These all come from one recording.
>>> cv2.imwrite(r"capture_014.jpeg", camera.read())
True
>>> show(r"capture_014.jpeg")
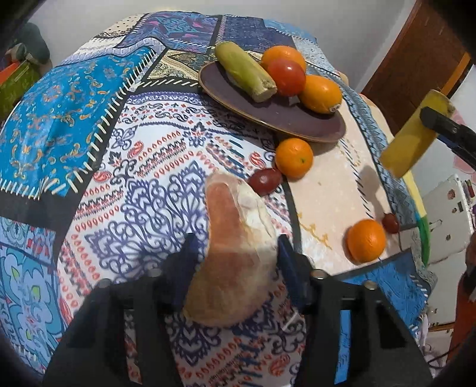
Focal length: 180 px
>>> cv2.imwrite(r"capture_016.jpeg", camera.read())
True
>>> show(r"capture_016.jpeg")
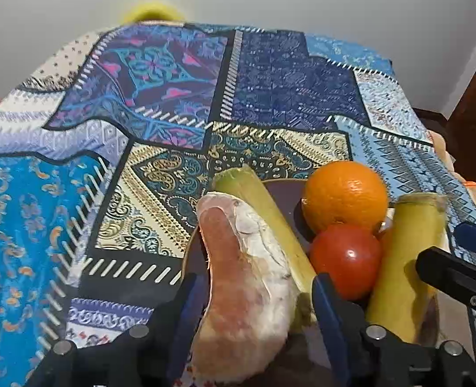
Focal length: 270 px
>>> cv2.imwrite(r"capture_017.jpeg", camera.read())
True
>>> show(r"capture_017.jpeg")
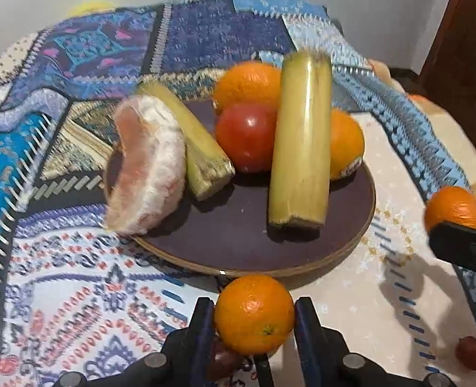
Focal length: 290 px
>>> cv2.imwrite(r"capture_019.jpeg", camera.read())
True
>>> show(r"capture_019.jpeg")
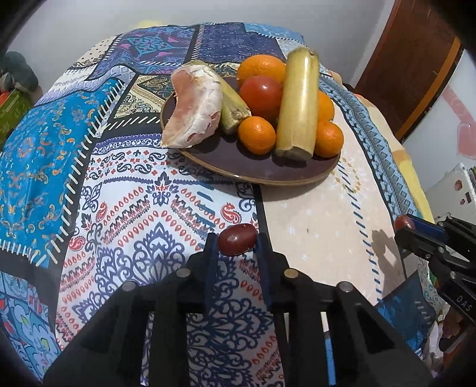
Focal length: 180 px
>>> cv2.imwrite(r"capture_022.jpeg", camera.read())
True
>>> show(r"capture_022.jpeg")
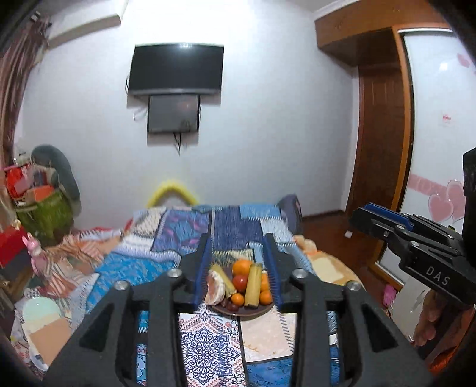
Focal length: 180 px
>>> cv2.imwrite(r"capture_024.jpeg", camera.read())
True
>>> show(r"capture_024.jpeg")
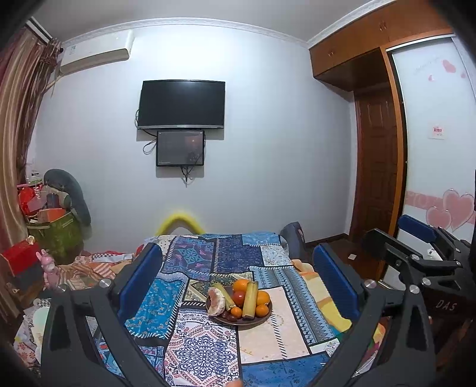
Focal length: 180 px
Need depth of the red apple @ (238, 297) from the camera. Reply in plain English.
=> Around 45.5 cm.
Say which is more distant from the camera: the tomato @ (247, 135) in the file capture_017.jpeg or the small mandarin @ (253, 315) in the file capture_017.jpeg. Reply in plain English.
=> The tomato is farther.
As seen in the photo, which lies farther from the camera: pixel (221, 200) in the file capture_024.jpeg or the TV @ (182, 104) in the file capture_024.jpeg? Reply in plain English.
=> pixel (221, 200) in the file capture_024.jpeg
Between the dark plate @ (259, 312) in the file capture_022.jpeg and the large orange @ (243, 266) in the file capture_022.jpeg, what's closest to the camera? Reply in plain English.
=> That's the dark plate.
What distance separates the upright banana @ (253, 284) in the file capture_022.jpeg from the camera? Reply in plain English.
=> I'd estimate 38.4 cm.
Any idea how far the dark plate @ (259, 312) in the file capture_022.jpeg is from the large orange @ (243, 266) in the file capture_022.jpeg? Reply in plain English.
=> Roughly 13.8 cm.
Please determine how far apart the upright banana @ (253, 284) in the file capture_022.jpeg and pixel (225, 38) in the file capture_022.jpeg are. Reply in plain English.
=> It's about 169.7 cm.
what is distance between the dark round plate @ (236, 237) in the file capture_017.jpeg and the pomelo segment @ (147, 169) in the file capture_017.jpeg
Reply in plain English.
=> approx 6.6 cm
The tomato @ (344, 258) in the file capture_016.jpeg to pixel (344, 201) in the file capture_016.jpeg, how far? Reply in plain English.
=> The distance is about 4.2 cm.
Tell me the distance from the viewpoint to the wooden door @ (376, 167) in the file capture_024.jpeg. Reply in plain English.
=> Looks like 164.7 cm.
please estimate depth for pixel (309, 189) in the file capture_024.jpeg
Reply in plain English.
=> About 186.1 cm.
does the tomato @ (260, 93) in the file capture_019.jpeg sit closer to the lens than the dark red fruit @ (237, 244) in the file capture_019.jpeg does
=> no
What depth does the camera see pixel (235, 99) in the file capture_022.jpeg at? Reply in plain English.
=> Roughly 135.8 cm from the viewpoint.
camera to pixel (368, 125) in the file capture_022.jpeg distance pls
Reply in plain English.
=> Pixel (368, 125) in the file capture_022.jpeg sits about 163.7 cm away.
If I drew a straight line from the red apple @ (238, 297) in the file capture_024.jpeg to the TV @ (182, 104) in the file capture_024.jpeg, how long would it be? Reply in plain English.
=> My estimate is 139.3 cm.
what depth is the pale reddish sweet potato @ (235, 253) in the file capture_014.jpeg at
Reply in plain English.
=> 9.9 cm or so.
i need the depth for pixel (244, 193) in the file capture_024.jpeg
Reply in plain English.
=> I'd estimate 165.1 cm.
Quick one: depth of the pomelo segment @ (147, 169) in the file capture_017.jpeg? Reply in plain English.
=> Close to 14.6 cm.
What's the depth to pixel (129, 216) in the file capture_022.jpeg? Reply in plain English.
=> Pixel (129, 216) in the file capture_022.jpeg sits about 135.8 cm away.
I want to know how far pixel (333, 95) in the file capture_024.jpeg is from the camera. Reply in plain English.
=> That's 180.2 cm.
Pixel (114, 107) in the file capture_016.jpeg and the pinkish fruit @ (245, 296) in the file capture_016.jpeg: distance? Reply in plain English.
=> Looks like 22.5 cm.
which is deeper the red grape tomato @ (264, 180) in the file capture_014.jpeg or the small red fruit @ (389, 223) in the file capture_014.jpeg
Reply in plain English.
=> The small red fruit, by depth.
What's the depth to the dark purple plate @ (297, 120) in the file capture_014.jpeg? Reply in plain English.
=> That's 19.1 cm.
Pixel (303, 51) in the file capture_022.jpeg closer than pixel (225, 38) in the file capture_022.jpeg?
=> no
